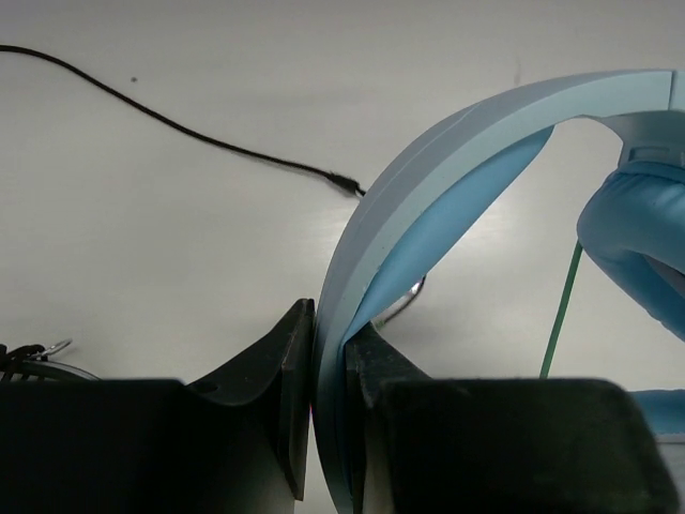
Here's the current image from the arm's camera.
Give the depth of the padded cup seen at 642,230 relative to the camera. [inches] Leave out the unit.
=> 5.3
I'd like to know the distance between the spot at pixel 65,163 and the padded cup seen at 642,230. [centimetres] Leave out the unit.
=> 39.3
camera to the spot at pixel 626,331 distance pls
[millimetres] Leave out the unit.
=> 363
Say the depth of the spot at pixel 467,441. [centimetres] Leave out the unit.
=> 3.0
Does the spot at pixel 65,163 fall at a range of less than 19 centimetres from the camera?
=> no
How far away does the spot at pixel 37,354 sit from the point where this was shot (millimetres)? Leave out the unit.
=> 297
